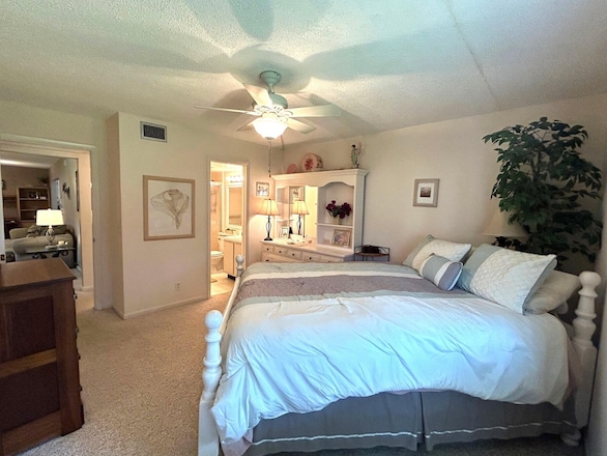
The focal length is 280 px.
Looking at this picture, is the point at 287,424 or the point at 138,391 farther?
the point at 138,391

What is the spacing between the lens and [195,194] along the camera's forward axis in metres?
3.85

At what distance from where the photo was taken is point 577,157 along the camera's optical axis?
2.12 m

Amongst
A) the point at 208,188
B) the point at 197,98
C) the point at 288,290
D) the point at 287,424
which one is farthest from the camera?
the point at 208,188

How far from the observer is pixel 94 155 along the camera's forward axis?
11.2 feet

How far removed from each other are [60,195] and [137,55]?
6739mm

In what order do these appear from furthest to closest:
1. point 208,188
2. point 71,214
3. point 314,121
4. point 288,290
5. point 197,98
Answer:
point 71,214 → point 208,188 → point 314,121 → point 197,98 → point 288,290

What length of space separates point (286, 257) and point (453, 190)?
7.98 feet

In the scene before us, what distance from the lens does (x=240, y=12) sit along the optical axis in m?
1.44

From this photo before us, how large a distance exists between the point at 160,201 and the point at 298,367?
2.98 metres

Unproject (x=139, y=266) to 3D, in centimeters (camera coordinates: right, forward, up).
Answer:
(-203, 343, -48)

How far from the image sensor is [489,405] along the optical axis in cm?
165

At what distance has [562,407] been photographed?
5.42 ft

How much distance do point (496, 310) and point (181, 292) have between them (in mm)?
3595

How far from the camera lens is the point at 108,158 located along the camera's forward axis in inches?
137

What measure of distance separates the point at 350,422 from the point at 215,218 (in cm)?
511

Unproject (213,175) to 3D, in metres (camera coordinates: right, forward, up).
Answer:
(-1.87, 5.81, 1.09)

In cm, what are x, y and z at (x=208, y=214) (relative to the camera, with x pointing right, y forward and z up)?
(-137, 401, 20)

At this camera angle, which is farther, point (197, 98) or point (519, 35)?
point (197, 98)

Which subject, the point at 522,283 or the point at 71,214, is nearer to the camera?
the point at 522,283

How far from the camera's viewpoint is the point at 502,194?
7.73 feet

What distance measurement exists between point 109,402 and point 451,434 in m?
2.32

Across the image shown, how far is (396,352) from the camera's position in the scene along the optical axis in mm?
1496
